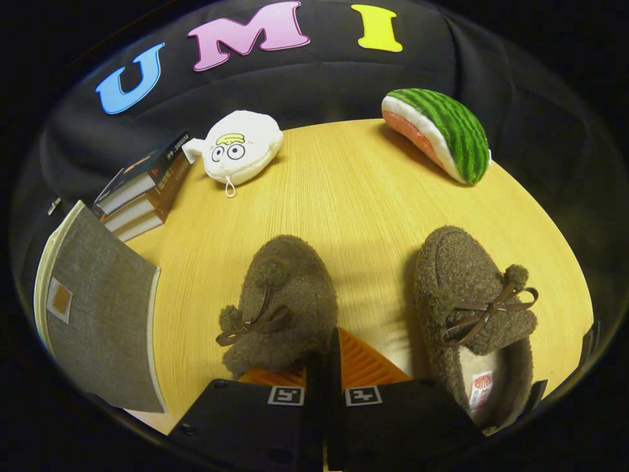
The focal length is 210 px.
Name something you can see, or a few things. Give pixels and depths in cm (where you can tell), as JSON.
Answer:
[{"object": "box", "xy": [100, 309]}, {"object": "watermelon plush", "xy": [440, 131], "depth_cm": 24.8}, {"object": "white plush", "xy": [241, 151], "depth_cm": 32.3}, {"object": "tabletop", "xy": [355, 196], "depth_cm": 30.6}]

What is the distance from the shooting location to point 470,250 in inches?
5.33

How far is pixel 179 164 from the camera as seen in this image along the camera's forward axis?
0.401m

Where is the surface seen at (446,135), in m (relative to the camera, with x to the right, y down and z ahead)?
(0.194, -0.177, 0.245)

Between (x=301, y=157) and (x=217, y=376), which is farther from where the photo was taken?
(x=301, y=157)

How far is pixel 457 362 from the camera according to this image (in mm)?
89

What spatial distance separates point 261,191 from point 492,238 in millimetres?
360

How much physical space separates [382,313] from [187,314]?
0.224 meters

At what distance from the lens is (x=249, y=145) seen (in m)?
0.327

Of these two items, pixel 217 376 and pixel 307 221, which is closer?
pixel 217 376

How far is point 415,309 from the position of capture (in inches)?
7.08

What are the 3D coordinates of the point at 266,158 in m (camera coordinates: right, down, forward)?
(-0.087, -0.160, 0.359)

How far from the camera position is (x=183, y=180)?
439 millimetres

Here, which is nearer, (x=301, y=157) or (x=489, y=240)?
(x=489, y=240)

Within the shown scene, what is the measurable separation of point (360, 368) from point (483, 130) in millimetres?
413

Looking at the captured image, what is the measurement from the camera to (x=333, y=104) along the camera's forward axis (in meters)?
0.590

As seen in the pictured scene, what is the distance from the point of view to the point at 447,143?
0.249m

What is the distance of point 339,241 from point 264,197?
159mm
